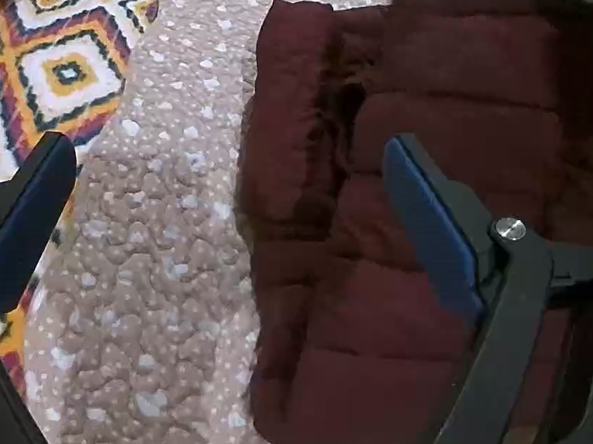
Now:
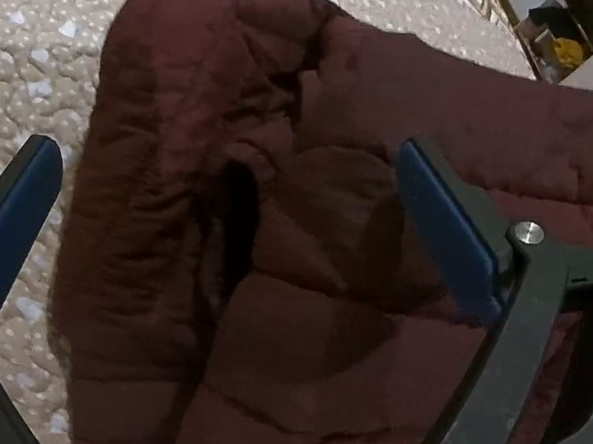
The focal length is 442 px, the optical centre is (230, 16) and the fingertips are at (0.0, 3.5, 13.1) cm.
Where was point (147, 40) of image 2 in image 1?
[282, 36]
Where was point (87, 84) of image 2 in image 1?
[241, 79]
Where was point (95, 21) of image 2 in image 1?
[238, 41]
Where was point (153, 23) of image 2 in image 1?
[285, 26]
